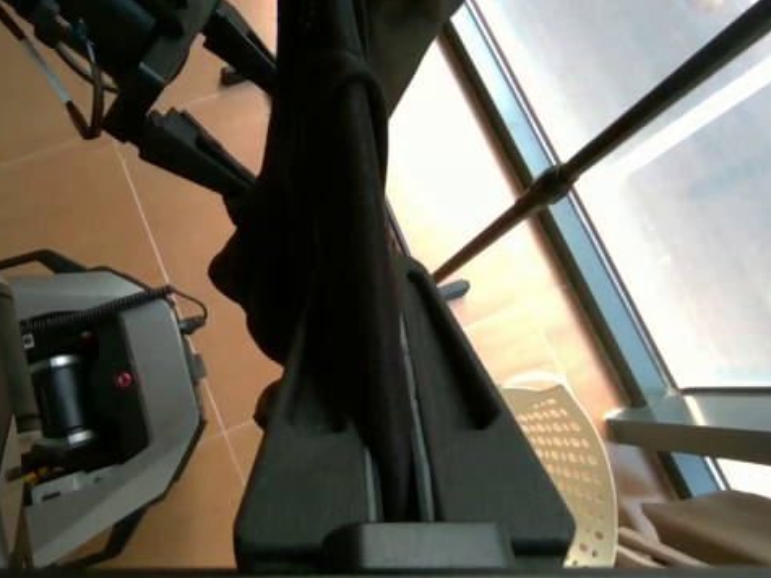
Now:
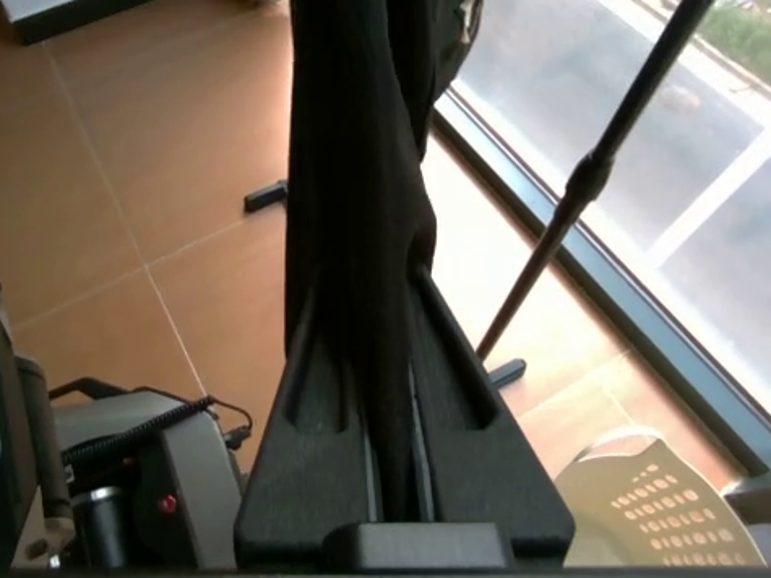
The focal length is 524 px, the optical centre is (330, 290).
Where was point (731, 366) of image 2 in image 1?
[647, 314]
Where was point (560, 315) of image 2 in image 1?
[513, 247]
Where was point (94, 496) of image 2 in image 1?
[54, 362]
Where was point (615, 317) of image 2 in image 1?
[561, 252]
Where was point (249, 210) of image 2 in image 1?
[225, 83]
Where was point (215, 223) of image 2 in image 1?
[188, 93]
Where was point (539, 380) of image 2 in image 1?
[478, 302]
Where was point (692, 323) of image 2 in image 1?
[626, 271]
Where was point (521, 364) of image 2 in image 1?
[465, 285]
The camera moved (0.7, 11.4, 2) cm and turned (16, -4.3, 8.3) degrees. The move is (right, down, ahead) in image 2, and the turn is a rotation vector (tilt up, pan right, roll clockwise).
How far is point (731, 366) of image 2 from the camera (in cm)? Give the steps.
Match in image 1: (647, 314)
Lens distortion: small
Without the rotation = (647, 314) rotated by (-16, 4.3, -8.3) degrees = (730, 416)
Disparity in y = 416 - 366 = 50 px
Pixels from centre = 416 - 290 = 126 px
Depth = (focal length × move down - pixels from centre × move ahead) / disparity = (524 × 11.4 - 126 × 2) / 50 = (5973.6 - 252) / 50 = 5721.6 / 50 = 114.4 cm
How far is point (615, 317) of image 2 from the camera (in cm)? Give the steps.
Match in image 1: (561, 252)
Lens distortion: small
Without the rotation = (561, 252) rotated by (-16, 4.3, -8.3) degrees = (615, 363)
Disparity in y = 363 - 317 = 46 px
Pixels from centre = 363 - 290 = 73 px
Depth = (focal length × move down - pixels from centre × move ahead) / disparity = (524 × 11.4 - 73 × 2) / 46 = (5973.6 - 146) / 46 = 5827.6 / 46 = 126.7 cm
